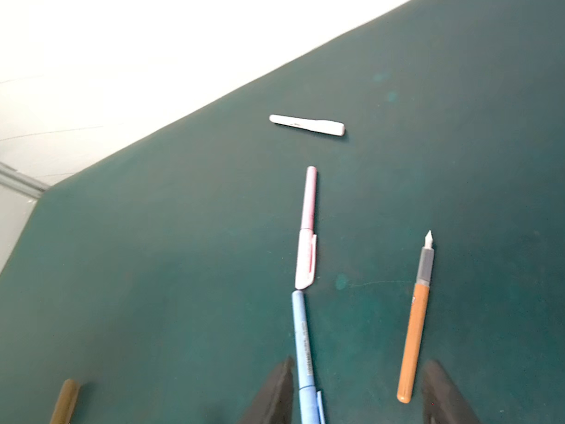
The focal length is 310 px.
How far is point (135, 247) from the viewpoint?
535mm

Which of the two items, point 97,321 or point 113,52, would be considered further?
point 113,52

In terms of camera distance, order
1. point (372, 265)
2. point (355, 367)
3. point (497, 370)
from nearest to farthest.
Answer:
1. point (497, 370)
2. point (355, 367)
3. point (372, 265)

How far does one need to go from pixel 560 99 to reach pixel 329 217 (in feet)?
0.801

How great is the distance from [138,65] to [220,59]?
0.441ft

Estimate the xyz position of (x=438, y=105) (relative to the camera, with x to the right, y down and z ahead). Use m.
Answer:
(0.170, -0.109, 0.309)

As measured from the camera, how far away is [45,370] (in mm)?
522

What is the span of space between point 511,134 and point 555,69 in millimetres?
79

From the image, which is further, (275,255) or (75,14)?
(75,14)

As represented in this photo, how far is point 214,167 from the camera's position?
509 mm

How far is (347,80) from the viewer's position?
41.8 cm

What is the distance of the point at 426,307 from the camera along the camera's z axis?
0.235m

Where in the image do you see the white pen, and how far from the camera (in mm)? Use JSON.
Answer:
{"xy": [307, 125], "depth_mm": 407}

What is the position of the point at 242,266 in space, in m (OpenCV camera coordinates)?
(-0.041, 0.058, 0.384)

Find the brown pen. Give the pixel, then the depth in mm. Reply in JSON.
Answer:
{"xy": [413, 331], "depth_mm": 232}

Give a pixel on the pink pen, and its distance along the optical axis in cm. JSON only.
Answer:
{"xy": [307, 229], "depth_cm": 33.6}

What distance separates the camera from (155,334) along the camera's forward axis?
42.0cm

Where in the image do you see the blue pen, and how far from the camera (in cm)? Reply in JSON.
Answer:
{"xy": [305, 354], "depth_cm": 27.6}

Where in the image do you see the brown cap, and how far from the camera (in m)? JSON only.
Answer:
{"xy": [61, 411], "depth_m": 0.435}

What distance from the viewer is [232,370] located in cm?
32.8

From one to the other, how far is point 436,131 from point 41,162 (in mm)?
836

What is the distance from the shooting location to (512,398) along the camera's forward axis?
17.9cm
